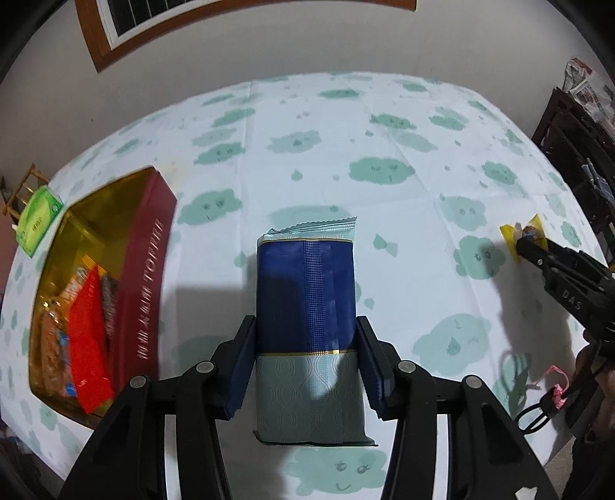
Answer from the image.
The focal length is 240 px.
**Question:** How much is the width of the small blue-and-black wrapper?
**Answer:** 4.5 cm.

